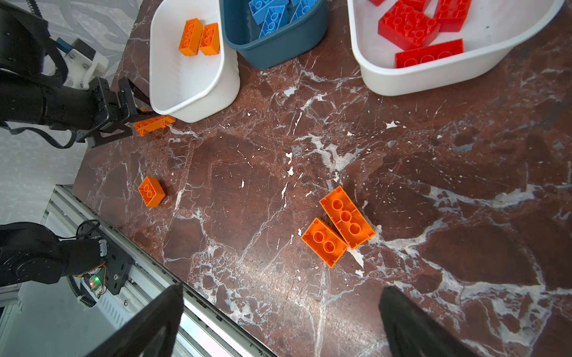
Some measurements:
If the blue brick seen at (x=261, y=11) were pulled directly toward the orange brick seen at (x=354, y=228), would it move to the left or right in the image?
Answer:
right
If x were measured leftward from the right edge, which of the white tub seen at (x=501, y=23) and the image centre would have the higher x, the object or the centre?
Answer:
the centre
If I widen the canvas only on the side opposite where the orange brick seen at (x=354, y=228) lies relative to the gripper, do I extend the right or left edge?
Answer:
left
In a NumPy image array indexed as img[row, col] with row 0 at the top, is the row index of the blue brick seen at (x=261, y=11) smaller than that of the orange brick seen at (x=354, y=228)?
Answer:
yes
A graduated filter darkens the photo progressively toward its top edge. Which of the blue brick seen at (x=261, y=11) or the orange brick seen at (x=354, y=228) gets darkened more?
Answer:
the blue brick
